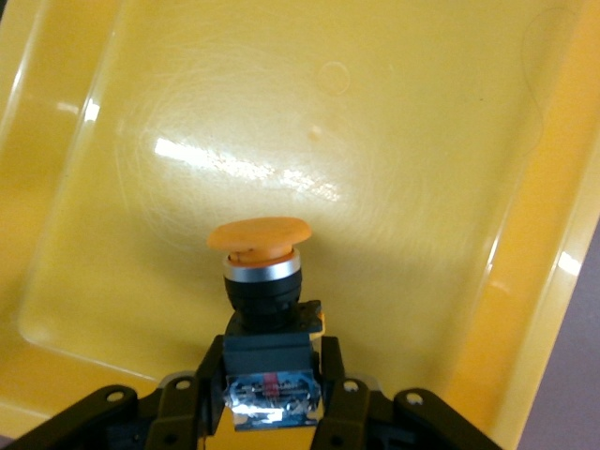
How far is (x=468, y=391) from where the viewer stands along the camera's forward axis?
7.06 inches

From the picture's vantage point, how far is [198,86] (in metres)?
0.17

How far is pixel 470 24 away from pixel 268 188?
0.13m

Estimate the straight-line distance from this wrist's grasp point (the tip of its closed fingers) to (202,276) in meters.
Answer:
0.05

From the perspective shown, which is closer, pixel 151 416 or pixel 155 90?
pixel 151 416

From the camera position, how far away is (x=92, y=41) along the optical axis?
164 millimetres

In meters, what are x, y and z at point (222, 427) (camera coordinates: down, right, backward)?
(0.095, -0.038, -0.170)

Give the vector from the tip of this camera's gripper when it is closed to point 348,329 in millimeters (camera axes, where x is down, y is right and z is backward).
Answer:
(-8, 34, -19)

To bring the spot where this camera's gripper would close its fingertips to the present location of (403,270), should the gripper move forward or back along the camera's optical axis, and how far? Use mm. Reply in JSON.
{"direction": "forward", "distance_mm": 20}

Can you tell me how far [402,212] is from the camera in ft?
0.60

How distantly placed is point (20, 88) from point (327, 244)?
0.15 meters

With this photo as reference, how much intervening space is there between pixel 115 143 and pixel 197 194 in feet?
0.15

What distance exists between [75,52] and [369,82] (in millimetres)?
135

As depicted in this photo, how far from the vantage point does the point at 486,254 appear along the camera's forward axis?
186 mm

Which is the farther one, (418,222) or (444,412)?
(418,222)

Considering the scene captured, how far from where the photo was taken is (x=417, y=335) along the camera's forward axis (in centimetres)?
18.6

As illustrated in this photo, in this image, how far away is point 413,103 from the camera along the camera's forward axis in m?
0.18

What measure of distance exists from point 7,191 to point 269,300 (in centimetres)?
12.3

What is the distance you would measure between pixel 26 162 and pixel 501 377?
0.24 metres

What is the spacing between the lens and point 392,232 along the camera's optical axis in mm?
183

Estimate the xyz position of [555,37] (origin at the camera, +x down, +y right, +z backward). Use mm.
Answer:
(-96, 129, -183)

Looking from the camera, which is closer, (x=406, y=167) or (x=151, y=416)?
(x=151, y=416)

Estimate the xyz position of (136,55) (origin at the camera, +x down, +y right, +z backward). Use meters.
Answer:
(-0.082, -0.079, -0.172)

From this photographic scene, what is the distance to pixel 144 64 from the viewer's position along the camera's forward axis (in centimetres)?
17.2

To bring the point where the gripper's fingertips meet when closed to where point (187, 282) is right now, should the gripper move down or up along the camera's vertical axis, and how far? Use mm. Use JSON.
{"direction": "up", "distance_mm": 32}
